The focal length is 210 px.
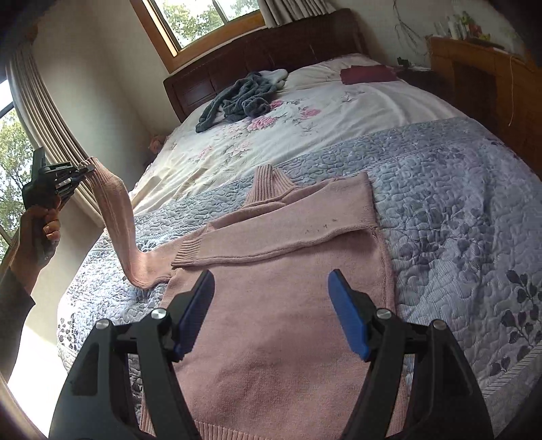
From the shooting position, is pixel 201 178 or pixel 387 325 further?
pixel 201 178

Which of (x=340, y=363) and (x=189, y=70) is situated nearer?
(x=340, y=363)

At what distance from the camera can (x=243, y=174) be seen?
26.79 inches

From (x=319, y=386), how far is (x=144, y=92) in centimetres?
257.2

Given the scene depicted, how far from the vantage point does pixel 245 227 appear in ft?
1.570

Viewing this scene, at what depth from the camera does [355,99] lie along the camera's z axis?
73.0 cm

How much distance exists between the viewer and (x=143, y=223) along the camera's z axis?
727mm

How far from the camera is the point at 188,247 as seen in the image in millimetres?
515

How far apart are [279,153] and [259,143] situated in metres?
0.166

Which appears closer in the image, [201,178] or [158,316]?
[158,316]

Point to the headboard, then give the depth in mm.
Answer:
[271,57], 1310 mm

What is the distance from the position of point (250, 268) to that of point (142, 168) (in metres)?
2.026

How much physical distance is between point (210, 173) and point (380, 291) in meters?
0.743

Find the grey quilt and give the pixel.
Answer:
(457, 209)

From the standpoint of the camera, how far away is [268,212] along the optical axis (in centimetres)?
48.1

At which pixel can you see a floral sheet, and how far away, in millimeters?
[338,112], 713 millimeters

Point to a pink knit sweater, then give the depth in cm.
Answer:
(287, 304), 29.2 cm

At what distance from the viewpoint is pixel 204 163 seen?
0.858 meters

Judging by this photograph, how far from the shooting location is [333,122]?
26.42 inches

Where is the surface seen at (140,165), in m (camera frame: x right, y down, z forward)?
(-1.360, -0.579, 1.771)

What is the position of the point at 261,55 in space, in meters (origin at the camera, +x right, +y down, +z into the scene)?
(-0.092, -1.377, 1.307)
